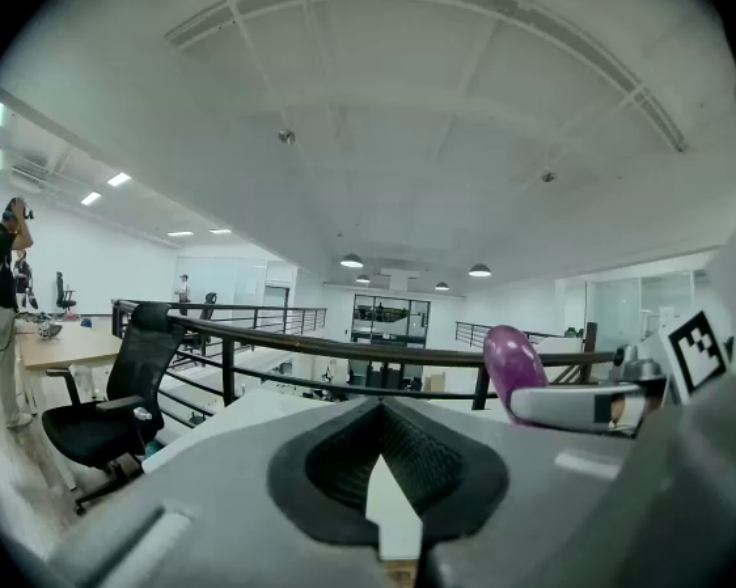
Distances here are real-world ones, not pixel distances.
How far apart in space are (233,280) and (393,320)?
6.11m

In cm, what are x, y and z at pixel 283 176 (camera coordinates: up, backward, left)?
(218.4, -326.3, 157.1)

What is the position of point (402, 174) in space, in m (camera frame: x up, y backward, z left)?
(2.138, -3.222, -0.592)

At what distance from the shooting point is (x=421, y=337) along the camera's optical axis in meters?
8.18

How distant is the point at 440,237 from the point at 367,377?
6987 mm

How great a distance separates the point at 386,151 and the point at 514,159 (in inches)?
78.27

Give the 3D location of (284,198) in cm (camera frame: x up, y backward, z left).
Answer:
(189.1, -359.4, 164.5)

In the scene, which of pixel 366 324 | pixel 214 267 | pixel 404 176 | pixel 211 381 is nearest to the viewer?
pixel 211 381

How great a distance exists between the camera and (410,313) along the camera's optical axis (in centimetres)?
833.4

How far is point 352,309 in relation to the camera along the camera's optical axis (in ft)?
27.71

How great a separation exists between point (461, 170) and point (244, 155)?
335.4cm

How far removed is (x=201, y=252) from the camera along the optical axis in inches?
221.21

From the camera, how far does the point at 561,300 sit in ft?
11.58

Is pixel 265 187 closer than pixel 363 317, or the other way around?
pixel 265 187

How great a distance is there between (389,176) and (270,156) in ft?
6.74

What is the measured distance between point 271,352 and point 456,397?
433.4 centimetres

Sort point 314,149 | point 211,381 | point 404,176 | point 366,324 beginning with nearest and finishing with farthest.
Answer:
point 211,381 < point 314,149 < point 404,176 < point 366,324

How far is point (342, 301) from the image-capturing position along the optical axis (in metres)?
8.52

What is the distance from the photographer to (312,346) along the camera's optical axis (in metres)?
0.94

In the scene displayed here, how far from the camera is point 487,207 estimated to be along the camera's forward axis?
350.7 centimetres

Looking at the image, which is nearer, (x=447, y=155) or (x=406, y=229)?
(x=447, y=155)

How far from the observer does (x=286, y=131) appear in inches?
66.05

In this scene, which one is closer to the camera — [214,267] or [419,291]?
[214,267]
